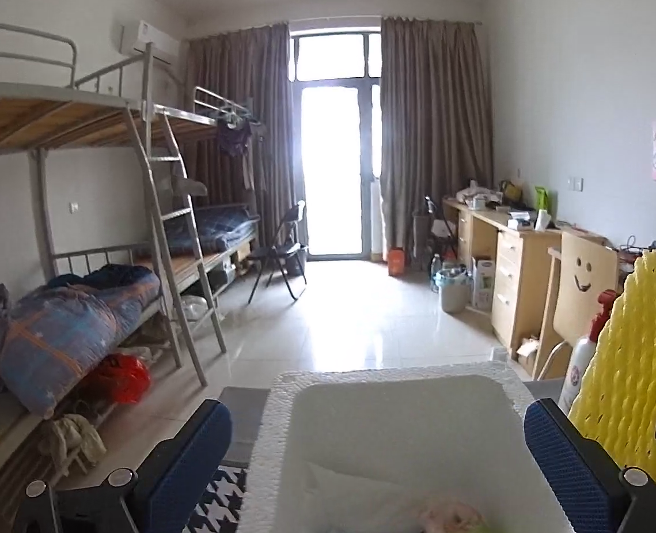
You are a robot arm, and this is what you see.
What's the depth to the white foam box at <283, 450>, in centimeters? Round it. approximately 17 centimeters
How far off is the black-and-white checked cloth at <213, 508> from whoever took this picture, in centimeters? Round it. approximately 29 centimeters
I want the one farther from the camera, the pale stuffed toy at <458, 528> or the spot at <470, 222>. the spot at <470, 222>
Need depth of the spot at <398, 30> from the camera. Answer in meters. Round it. approximately 3.17 meters
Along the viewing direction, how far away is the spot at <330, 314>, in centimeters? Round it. approximately 264 centimeters
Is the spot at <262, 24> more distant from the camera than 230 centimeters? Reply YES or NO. YES
